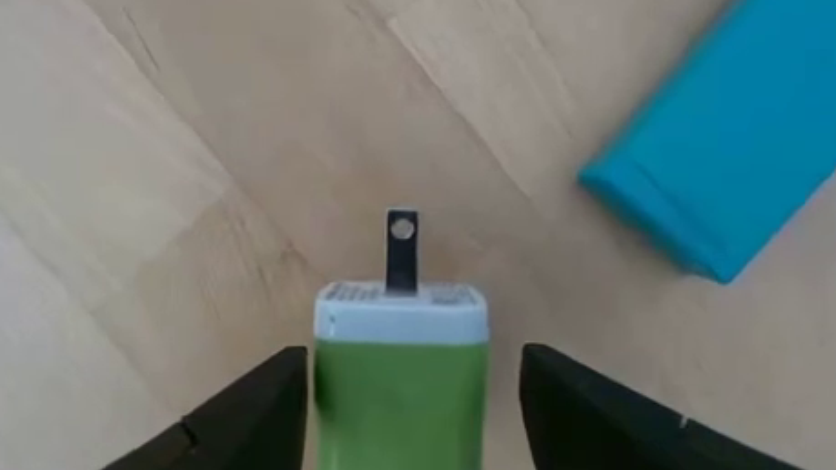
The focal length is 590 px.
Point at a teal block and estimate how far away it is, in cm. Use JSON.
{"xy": [771, 112], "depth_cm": 11.1}
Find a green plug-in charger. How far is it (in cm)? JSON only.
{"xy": [397, 398], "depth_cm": 10.3}
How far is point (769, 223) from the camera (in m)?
0.114
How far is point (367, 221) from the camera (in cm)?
13.3
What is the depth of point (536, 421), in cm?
9.8
